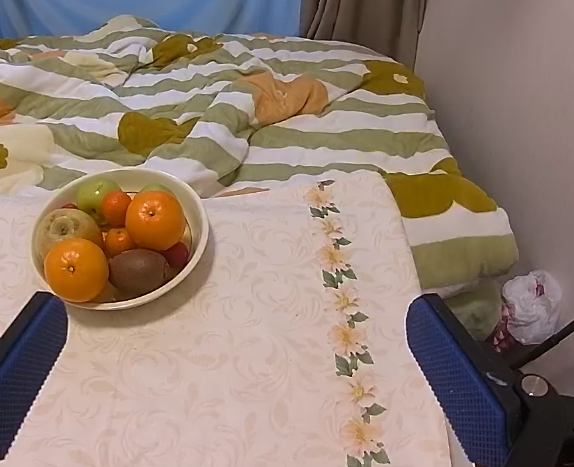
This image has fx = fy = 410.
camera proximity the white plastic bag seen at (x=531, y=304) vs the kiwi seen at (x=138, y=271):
The kiwi.
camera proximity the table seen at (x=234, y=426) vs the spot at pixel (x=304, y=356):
The table seen at (x=234, y=426).
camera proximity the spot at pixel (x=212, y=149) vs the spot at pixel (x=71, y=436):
The spot at pixel (x=71, y=436).
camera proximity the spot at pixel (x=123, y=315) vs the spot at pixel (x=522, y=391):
The spot at pixel (x=522, y=391).
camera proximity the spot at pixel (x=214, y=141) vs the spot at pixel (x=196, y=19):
The spot at pixel (x=214, y=141).
